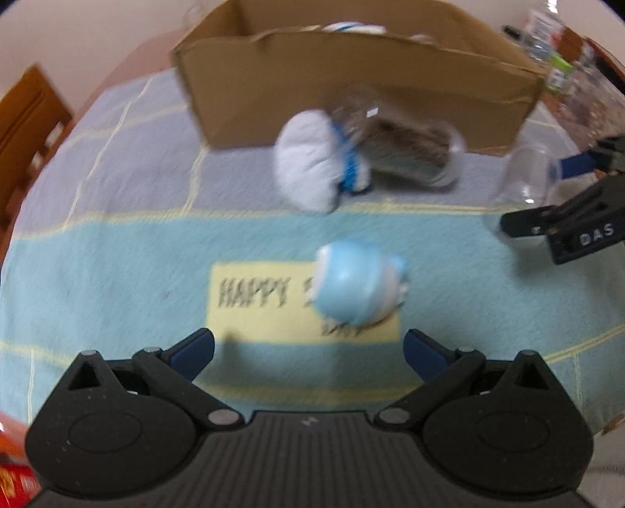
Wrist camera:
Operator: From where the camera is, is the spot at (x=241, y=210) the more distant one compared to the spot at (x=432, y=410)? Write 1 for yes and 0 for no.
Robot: 1
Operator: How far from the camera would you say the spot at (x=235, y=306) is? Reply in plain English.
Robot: Looks like 17 centimetres.
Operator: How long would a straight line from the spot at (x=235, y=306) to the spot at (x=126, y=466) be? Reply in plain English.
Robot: Best guess: 14 centimetres.
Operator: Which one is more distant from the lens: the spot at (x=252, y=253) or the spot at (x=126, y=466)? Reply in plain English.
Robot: The spot at (x=252, y=253) lies farther out.
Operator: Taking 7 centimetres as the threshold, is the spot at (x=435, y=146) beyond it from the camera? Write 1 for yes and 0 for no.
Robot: 1
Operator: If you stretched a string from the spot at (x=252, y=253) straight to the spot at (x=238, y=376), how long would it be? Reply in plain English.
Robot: I get 8 centimetres.
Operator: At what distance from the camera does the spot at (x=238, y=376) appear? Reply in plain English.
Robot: 15 centimetres from the camera.
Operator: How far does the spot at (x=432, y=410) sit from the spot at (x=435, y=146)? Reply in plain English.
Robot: Just about 17 centimetres.
